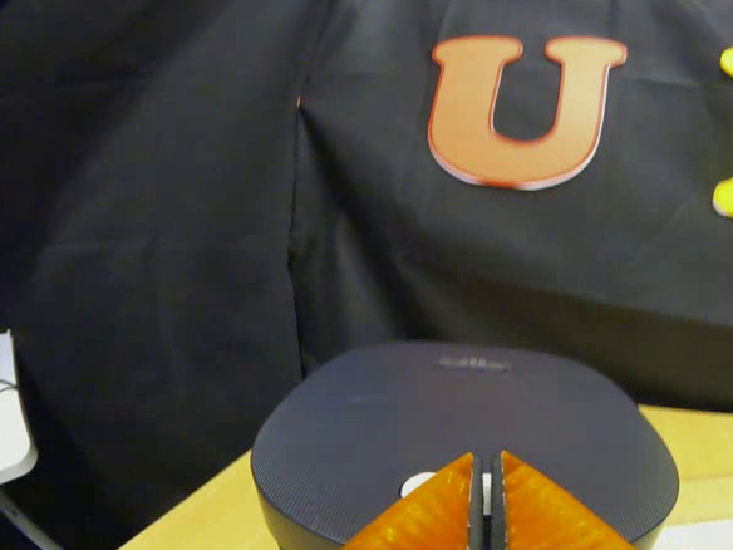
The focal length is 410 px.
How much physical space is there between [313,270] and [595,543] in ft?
2.457

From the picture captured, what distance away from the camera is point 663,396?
1.507ft

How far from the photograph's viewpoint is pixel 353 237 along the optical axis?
29.33 inches

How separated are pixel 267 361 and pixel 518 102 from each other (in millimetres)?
725

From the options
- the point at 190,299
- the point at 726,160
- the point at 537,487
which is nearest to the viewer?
the point at 537,487

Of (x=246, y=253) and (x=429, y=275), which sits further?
(x=246, y=253)

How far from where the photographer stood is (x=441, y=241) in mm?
608

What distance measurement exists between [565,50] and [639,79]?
0.123 metres

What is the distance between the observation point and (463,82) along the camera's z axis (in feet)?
1.804

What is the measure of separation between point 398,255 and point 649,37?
56.9cm

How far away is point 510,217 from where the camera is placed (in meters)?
0.538

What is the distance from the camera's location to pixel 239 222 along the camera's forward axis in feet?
2.442

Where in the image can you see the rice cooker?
[460,431]

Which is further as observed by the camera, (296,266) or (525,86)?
(296,266)

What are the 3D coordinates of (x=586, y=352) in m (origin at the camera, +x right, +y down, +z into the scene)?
(0.325, 0.133, 0.518)

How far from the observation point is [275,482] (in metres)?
0.145

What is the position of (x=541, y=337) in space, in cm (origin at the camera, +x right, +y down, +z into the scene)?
(26.5, 10.9, 55.8)

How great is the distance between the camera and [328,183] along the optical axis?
740 millimetres
